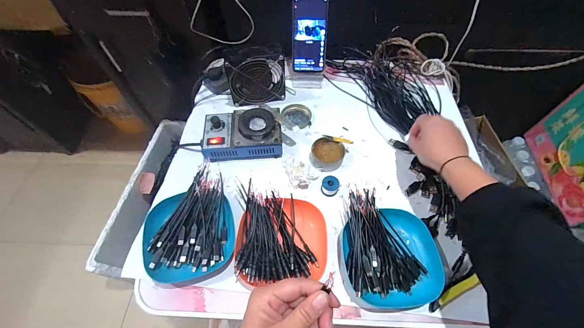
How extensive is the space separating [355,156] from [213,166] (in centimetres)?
26.9

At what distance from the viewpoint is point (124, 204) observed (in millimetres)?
793

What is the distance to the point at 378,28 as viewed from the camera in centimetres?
63.0

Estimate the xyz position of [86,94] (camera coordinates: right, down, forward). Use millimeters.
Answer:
(-843, -286, 1088)

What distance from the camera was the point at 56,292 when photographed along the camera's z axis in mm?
930

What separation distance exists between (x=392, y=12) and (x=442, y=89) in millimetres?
213

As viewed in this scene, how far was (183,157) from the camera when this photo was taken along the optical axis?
1.764 ft

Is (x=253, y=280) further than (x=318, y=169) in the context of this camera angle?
No

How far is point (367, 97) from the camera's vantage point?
60.7cm

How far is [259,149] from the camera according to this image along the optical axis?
1.652 ft

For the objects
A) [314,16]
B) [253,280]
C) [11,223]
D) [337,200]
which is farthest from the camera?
[11,223]

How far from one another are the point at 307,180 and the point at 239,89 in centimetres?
25.1

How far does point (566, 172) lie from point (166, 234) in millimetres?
1012

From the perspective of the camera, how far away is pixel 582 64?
28.83 inches

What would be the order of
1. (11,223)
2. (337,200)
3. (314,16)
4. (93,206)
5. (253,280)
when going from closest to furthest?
1. (253,280)
2. (337,200)
3. (314,16)
4. (11,223)
5. (93,206)

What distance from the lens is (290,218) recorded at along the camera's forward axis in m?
0.435

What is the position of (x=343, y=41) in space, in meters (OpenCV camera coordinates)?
(0.128, -0.306, 0.662)

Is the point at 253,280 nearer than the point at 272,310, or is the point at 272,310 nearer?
the point at 272,310

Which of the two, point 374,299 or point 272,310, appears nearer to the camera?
point 272,310

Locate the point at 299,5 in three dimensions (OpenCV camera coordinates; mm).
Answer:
(17, -342, 569)

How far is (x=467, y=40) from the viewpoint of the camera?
0.825 meters

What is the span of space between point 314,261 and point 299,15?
50.3 cm

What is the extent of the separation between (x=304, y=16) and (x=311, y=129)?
24.9cm
